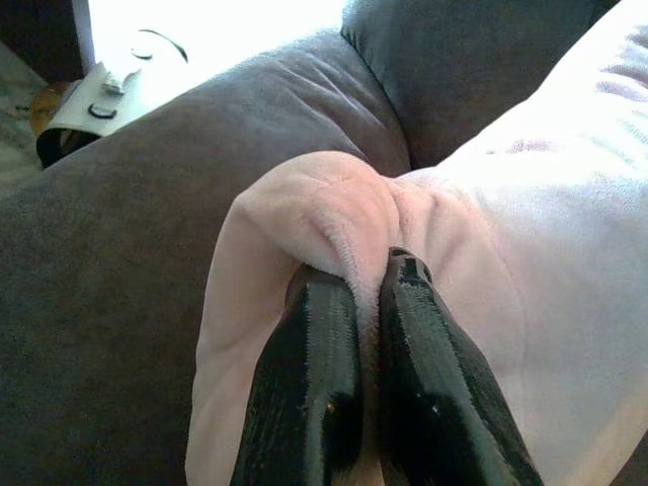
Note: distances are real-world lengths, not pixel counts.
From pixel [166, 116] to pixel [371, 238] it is 0.32 m.
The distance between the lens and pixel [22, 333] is 0.21 m.
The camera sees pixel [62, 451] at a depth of 0.20 m.
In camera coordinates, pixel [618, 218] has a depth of 0.14 m.
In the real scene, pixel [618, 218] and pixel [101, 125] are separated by 0.81 m, point to point.
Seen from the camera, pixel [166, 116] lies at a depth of 0.35 m.
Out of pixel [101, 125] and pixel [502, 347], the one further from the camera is pixel [101, 125].
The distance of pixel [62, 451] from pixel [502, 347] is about 0.21 m.
